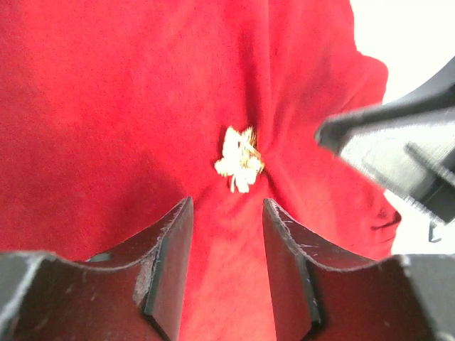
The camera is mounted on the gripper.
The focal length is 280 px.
Operator: sideways move needed to align with the small gold brooch @ x=240, y=163? (Unit: cm)
Robot: 0.9 cm to the right
Operator: The red cloth @ x=124, y=92 is to the right of the end effector, true?
[A] No [B] Yes
Robot: A
Operator: How far in front of the end effector tip, along its axis, is the red cloth @ x=124, y=92?
[A] 13.3 cm [B] 3.1 cm [C] 1.5 cm [D] 6.4 cm
Robot: B
Operator: How much does the wrist need to advance for the fingertips to be even with the small gold brooch @ x=240, y=163?
[A] 5.8 cm [B] 9.2 cm [C] 14.6 cm [D] 3.6 cm
Robot: D
